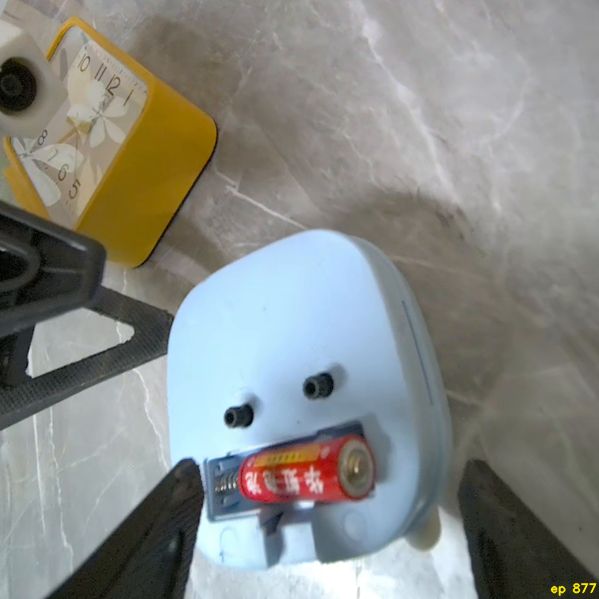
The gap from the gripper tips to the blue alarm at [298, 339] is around 36 mm.
